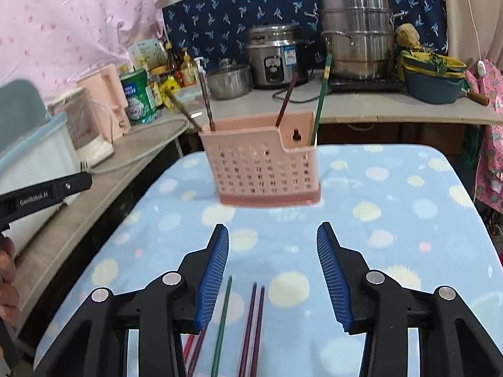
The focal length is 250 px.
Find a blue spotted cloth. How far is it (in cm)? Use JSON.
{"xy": [211, 23], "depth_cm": 109.4}
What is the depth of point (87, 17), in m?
0.613
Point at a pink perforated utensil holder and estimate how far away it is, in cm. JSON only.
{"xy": [263, 165], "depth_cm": 39.2}
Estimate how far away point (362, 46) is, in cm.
71.2
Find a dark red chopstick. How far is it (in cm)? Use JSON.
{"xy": [251, 304], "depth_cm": 27.6}
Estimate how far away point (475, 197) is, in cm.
73.4
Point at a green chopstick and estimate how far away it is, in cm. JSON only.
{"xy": [328, 63], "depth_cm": 35.7}
